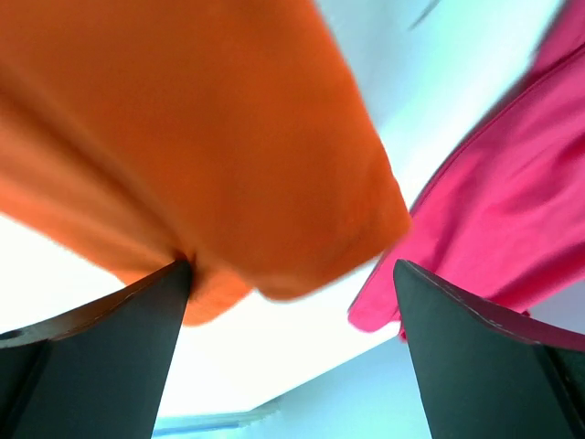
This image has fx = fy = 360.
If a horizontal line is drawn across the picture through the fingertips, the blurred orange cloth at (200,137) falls above it.
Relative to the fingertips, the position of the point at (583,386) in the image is lower.
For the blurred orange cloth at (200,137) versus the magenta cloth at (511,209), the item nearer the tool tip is the blurred orange cloth.
